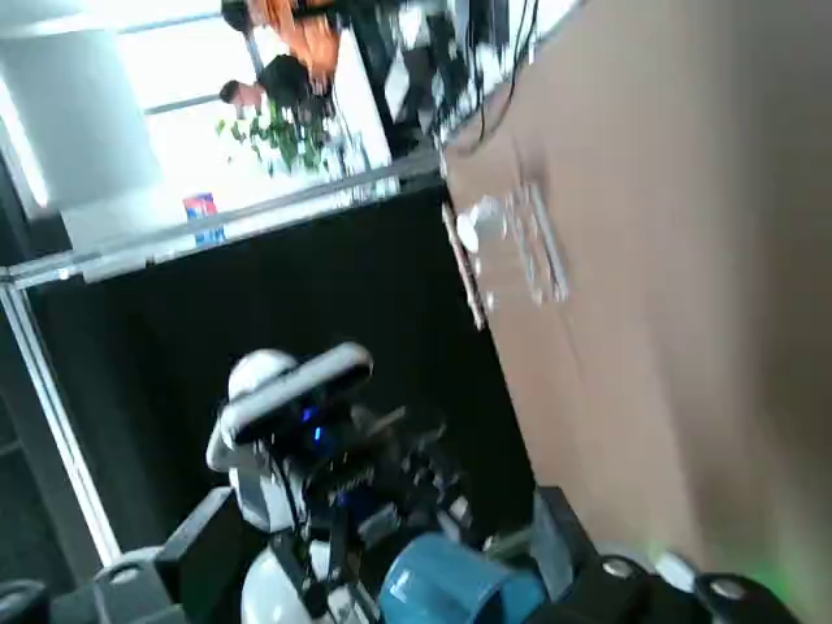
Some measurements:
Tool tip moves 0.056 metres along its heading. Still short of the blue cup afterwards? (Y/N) N
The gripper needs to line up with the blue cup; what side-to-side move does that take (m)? 0.017 right
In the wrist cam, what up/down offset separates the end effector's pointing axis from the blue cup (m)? 0.049 down
